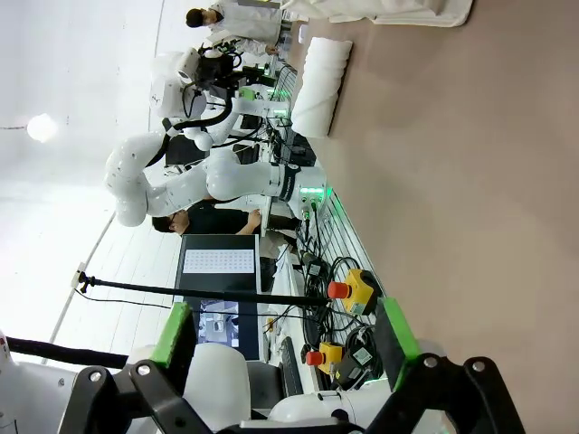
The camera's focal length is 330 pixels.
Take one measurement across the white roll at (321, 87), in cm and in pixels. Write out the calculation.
Actual span ≈ 7.5 cm
Endpoints: (302, 82), (338, 92)
Span in pixels = √((338 − 302)² + (92 − 82)²) = 37 px
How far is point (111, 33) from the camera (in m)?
3.663
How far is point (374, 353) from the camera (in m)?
0.634
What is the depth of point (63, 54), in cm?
352.1
